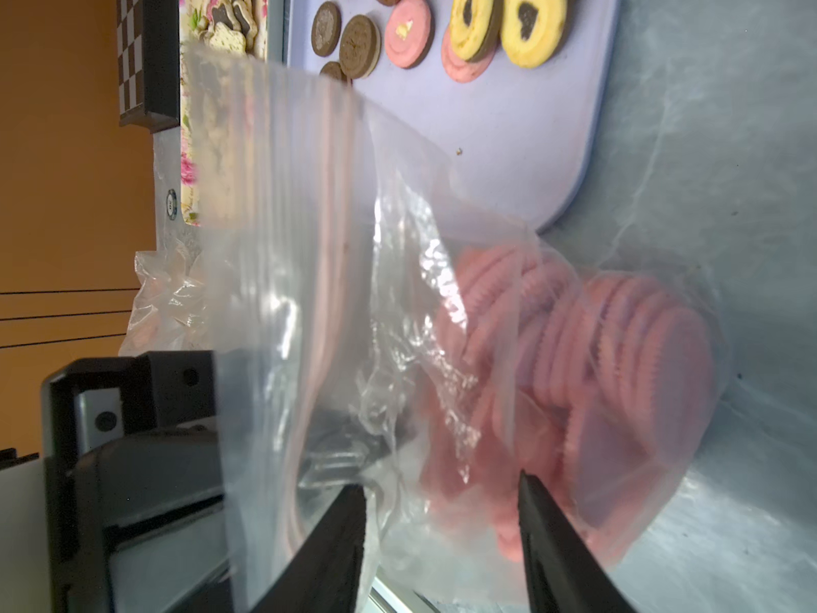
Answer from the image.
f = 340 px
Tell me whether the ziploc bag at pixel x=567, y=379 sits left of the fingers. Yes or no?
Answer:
no
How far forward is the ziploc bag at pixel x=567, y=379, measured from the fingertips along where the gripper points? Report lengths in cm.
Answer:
1.7 cm
